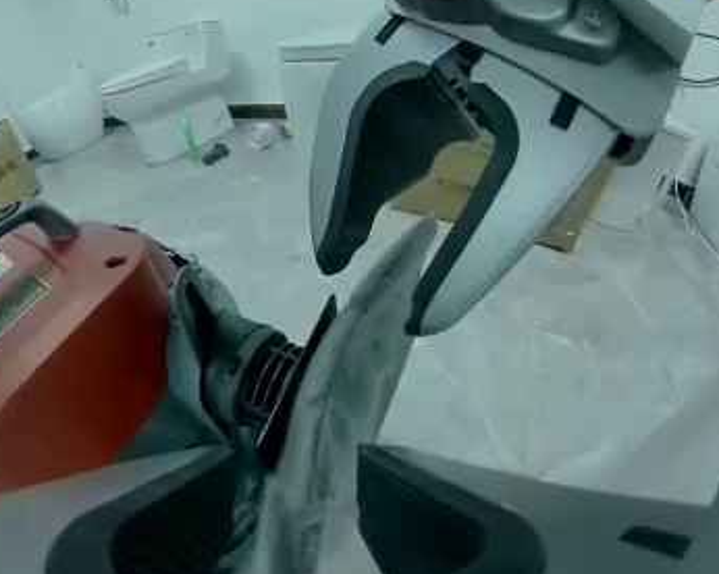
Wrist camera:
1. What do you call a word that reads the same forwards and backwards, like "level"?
A palindrome
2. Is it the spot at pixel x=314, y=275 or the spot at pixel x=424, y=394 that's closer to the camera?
Looks like the spot at pixel x=424, y=394.
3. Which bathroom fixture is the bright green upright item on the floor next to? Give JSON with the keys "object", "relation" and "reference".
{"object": "bright green upright item", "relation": "next to", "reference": "toilet"}
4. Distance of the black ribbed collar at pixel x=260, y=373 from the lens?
Looks like 5.6 inches.
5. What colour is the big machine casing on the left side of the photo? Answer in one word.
Red
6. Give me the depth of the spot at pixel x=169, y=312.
It's about 5.8 inches away.
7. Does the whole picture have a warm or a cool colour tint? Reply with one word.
Cool
